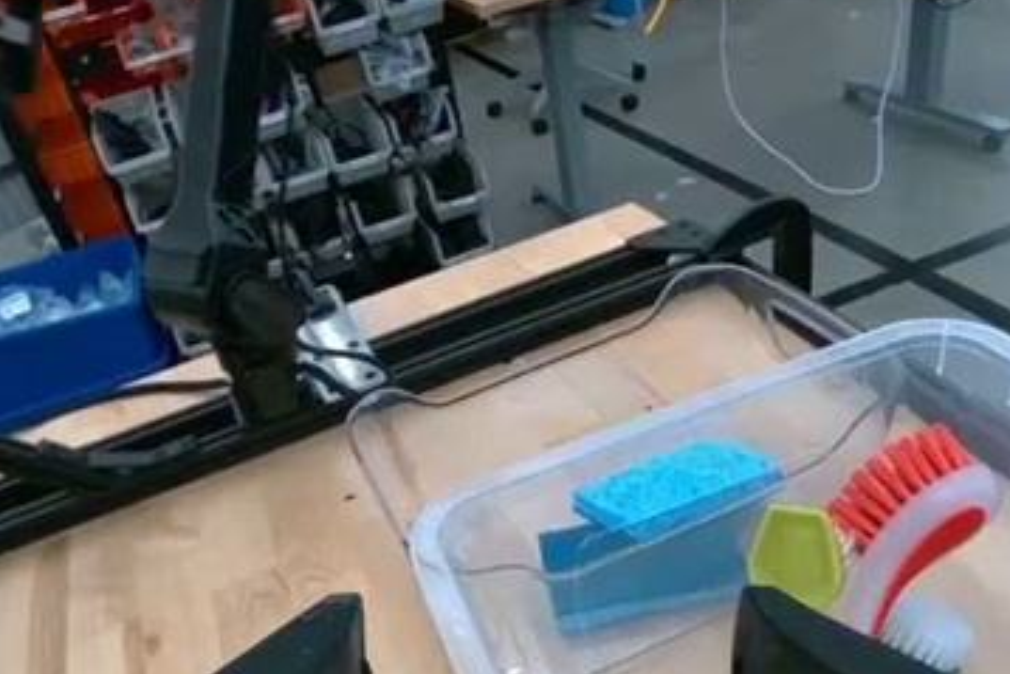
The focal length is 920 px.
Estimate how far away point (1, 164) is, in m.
2.470
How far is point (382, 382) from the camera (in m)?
0.694
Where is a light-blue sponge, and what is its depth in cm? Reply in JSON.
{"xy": [703, 478], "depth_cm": 39.4}
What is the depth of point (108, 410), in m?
0.779
